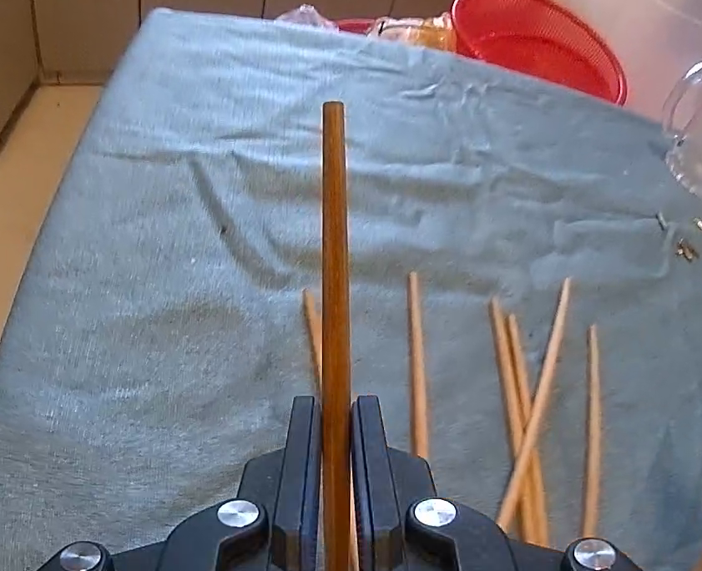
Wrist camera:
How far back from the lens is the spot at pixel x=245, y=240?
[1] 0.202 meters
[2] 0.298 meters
2
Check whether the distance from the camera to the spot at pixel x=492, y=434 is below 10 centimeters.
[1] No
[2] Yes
1
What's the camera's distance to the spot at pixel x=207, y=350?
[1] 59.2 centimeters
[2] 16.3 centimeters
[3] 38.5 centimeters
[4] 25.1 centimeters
4
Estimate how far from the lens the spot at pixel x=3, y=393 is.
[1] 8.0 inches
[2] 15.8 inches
1
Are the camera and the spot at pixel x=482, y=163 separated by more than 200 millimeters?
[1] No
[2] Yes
2
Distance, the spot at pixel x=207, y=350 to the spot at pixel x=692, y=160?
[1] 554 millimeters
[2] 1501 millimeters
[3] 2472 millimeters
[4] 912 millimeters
1
